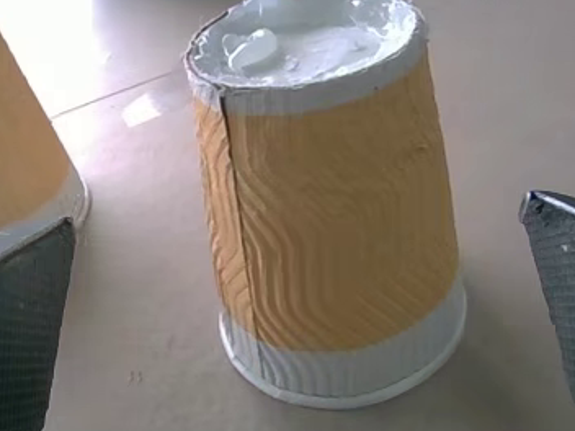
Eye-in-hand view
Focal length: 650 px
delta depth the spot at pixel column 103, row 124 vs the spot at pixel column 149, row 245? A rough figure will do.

8 cm

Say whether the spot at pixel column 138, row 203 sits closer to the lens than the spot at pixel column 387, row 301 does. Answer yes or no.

no

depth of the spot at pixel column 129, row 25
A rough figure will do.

38 cm

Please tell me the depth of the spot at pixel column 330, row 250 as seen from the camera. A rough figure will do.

13 cm

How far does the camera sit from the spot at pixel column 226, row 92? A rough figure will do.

12 cm

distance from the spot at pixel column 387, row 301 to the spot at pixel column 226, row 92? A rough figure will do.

6 cm

